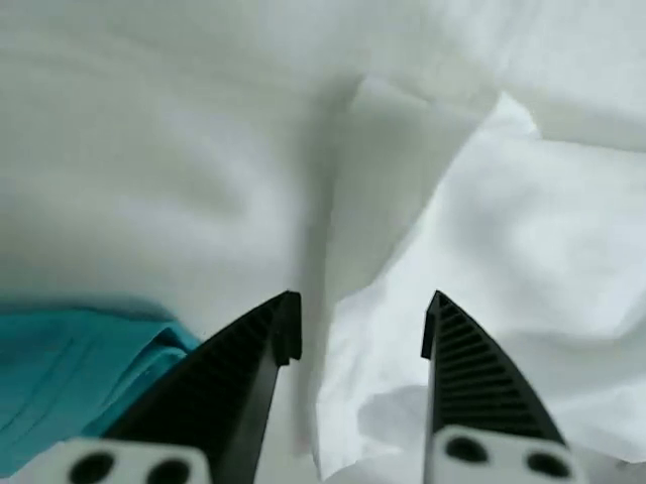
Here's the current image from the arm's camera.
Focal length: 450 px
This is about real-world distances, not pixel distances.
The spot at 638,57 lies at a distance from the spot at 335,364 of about 13.7 cm.
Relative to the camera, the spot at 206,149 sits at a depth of 12.3 cm.
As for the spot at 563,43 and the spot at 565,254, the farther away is the spot at 565,254.
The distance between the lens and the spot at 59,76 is 11.0 cm.
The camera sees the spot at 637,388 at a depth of 20.0 cm.
